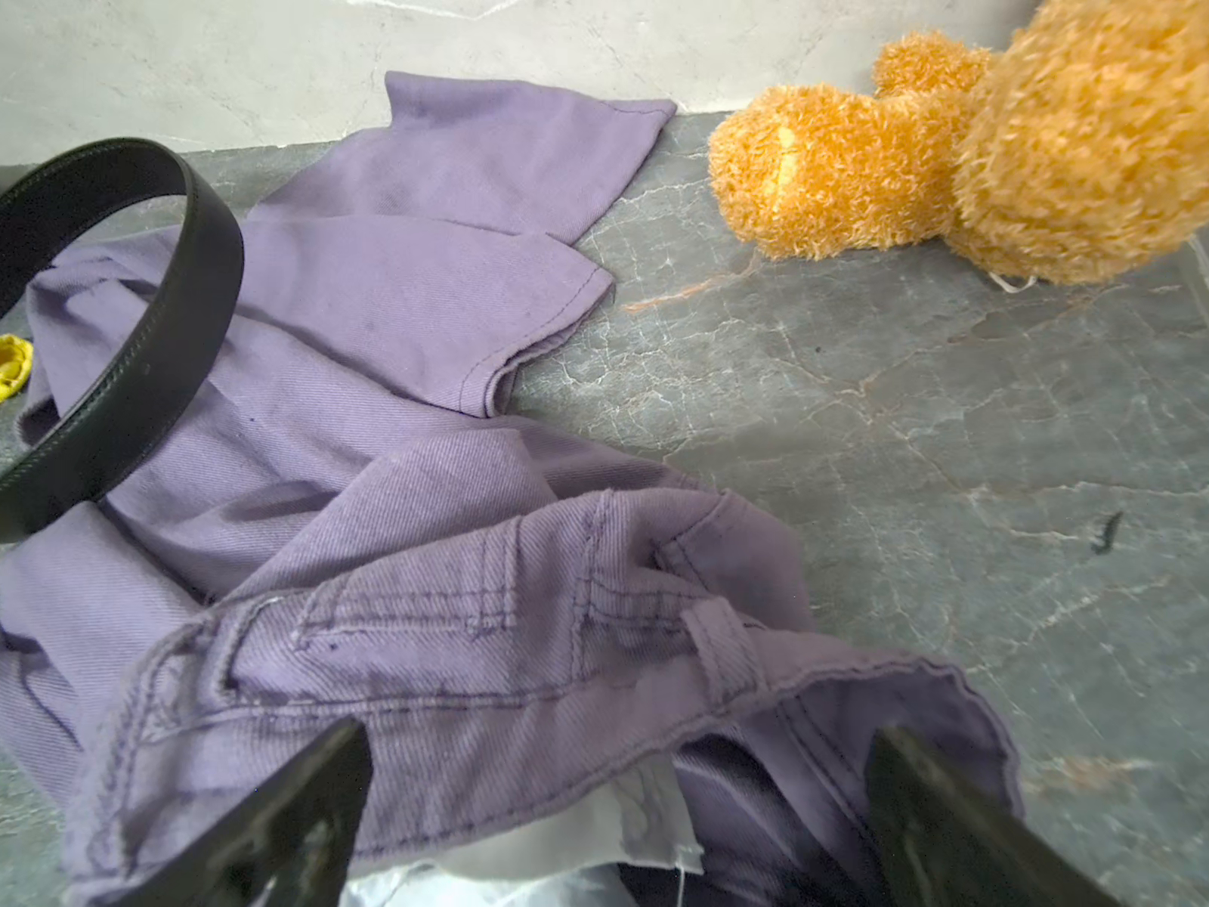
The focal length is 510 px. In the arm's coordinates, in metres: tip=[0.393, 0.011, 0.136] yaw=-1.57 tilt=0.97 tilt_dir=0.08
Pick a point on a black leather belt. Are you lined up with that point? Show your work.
Black leather belt: at (110, 174)
Going straight down, the gripper lands at: (660, 748)
Gap right in the picture ≈ -0.319 m
Gap up in the picture ≈ 0.275 m
Picture right, in the arm's axes = (cos(yaw), sin(yaw)) = (cos(-1.57), sin(-1.57)) = (0.001, -1.000)
Picture up, in the arm's axes = (-sin(yaw), cos(yaw)) = (1.000, 0.001)
Move = gap right × picture right + gap up × picture up = -0.319 × (0.001, -1.000) + 0.275 × (1.000, 0.001) = (0.275, 0.319) m
New position = tip + move = (0.393, 0.011) + (0.275, 0.319) = (0.668, 0.330) m
Distance to move = √(0.275² + 0.319²) = 0.421 m
Lined up (within 0.02 m)? 0.421 ≥ 0.02, so no
